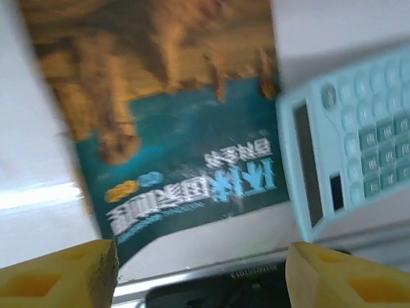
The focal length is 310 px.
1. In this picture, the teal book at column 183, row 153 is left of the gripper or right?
left
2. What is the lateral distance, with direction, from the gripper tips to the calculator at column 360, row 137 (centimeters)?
right: 12 centimeters
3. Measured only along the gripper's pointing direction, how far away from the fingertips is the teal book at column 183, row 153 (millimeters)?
129 millimeters
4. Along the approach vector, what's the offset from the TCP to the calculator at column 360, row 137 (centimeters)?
15 centimeters
